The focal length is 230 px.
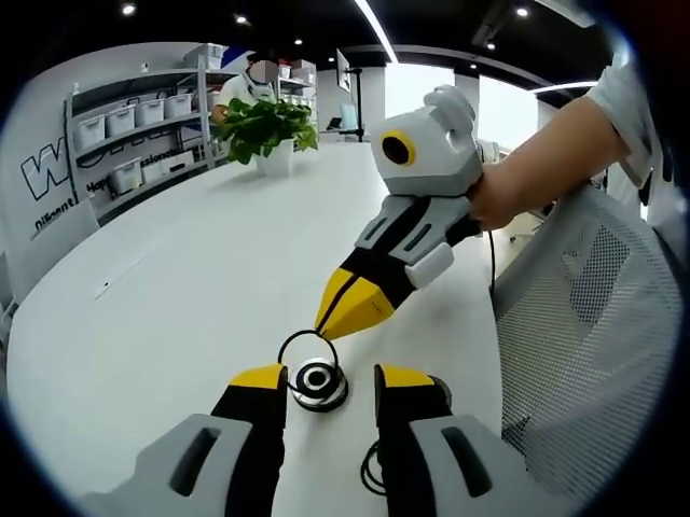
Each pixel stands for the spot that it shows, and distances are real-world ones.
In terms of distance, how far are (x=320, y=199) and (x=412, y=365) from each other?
16.47 inches

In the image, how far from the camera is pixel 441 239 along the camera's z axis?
13.0cm

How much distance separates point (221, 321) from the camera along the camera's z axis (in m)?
0.218

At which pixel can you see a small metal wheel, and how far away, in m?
(318,383), 0.149 m

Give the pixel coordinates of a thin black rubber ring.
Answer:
(291, 344)

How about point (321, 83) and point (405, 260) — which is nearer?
point (405, 260)

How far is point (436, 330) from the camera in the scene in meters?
0.208

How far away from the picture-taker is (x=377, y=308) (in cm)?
13.7

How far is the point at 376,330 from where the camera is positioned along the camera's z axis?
21.3 cm

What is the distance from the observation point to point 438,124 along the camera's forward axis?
0.120m

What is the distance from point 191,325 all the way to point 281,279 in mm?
126

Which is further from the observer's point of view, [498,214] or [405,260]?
[498,214]

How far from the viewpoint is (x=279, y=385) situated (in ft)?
0.281

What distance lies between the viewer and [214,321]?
21.7 cm

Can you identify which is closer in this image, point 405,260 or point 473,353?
point 405,260

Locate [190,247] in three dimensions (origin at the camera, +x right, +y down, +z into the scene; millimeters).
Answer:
(-272, -27, 350)

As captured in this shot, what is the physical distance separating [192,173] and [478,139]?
5.583m

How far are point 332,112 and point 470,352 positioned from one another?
5700mm

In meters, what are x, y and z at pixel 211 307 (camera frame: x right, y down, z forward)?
(-0.151, 0.053, 0.234)
